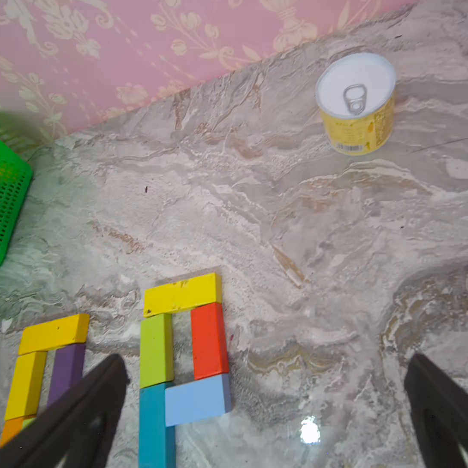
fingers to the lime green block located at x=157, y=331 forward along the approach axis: 15cm
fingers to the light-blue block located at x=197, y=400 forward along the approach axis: 10cm
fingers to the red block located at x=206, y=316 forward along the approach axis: 15cm
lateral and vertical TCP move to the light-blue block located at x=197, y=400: left: 6cm / down: 17cm
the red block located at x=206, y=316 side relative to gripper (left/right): left
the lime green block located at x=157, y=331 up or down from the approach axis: down
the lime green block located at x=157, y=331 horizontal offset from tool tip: left: 11cm
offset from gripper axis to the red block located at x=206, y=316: left: 6cm / down: 13cm
